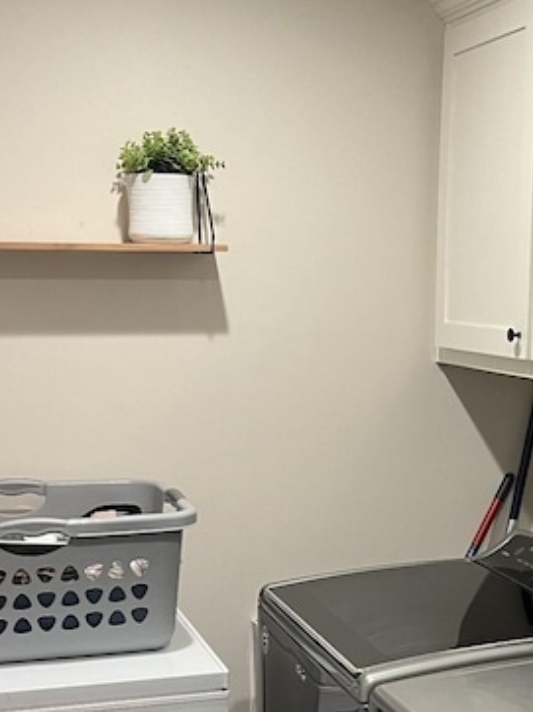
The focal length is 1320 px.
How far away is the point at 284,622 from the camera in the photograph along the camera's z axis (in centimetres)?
255

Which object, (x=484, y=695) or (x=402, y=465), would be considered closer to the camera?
(x=484, y=695)

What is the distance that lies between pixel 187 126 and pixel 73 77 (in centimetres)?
25

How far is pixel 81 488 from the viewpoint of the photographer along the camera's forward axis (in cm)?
284

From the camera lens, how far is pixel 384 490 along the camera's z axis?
3.13 m

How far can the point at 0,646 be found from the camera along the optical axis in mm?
2514

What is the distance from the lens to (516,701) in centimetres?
190

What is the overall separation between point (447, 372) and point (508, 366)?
1.33ft

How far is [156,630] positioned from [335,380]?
791 millimetres

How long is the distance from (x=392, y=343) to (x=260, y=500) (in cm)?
48

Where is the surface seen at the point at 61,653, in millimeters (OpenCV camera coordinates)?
(-395, 573, 2542)

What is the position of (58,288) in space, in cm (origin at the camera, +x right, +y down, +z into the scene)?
(-44, -14, 292)

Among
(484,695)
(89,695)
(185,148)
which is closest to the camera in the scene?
(484,695)

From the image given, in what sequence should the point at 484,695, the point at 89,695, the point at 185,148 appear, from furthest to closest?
1. the point at 185,148
2. the point at 89,695
3. the point at 484,695

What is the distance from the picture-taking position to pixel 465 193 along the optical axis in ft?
9.69

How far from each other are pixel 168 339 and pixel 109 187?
341 millimetres

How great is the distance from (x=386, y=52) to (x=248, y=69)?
32cm

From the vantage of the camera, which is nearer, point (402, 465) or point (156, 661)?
point (156, 661)

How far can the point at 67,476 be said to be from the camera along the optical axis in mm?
2937

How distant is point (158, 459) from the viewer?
2.99 metres

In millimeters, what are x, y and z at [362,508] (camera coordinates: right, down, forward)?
(227, 360, 3119)

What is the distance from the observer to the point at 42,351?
9.57 ft
